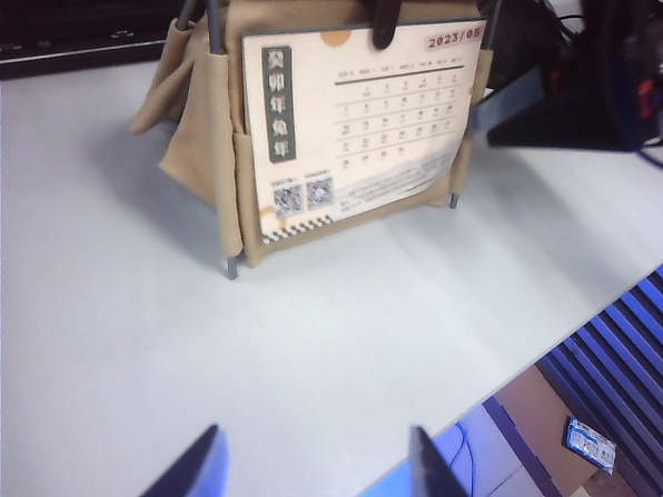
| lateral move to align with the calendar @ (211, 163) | left by 7 cm |
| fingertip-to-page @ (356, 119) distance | 21 cm |
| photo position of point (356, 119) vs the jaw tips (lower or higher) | higher |
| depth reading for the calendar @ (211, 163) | 25 cm |
